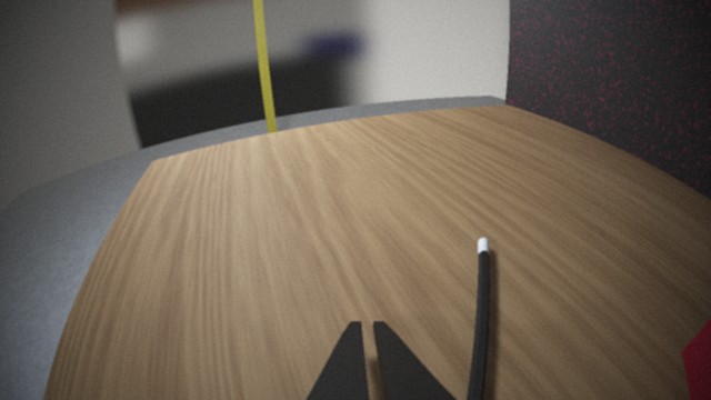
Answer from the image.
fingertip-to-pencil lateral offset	Right: 5.7 cm.
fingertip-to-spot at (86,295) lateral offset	Left: 21.6 cm.
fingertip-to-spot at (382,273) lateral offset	Right: 1.2 cm.
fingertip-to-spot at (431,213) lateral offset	Right: 5.8 cm.
